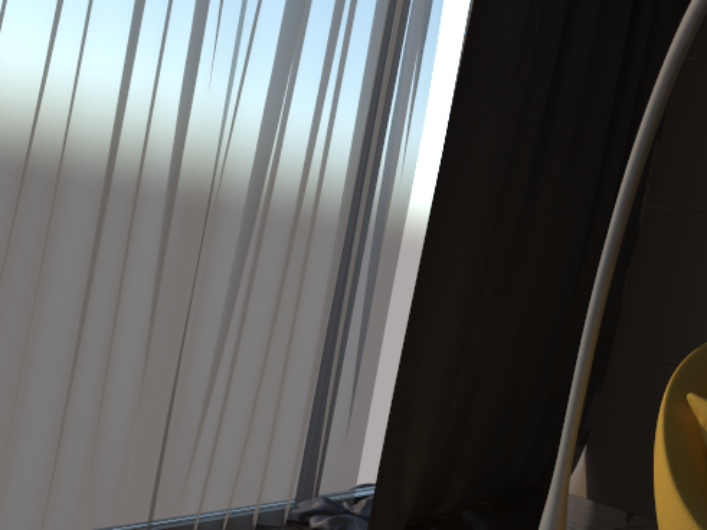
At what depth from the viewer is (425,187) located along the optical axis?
16.0ft

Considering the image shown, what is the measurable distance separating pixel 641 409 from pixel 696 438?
246 centimetres

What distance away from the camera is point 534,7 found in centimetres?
437

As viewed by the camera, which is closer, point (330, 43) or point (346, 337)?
point (330, 43)

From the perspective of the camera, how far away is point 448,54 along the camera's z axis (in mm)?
4843

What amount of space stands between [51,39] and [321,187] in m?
1.24

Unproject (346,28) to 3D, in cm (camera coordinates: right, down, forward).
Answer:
(-2, -75, 411)

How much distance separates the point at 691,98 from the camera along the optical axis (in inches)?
221

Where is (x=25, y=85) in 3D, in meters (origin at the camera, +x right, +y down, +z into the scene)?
(-0.73, -0.40, 3.06)

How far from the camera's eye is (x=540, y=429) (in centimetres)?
538

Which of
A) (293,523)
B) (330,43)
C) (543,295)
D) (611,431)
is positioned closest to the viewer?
(330,43)

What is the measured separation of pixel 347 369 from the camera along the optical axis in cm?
445

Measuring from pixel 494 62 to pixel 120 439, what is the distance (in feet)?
5.61

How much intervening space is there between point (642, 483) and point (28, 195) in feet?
11.0

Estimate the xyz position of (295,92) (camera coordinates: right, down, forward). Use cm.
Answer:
(-17, -53, 400)

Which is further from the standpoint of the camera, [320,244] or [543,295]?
[543,295]

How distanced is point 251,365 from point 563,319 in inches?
63.3

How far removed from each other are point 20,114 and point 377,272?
1.74 meters

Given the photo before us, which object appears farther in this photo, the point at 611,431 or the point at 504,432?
the point at 611,431

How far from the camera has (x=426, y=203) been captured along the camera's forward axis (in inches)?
193

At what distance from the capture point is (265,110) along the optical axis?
3794mm

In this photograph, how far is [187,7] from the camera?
3.48 m

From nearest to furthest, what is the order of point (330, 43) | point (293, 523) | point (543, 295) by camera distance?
point (330, 43) < point (293, 523) < point (543, 295)
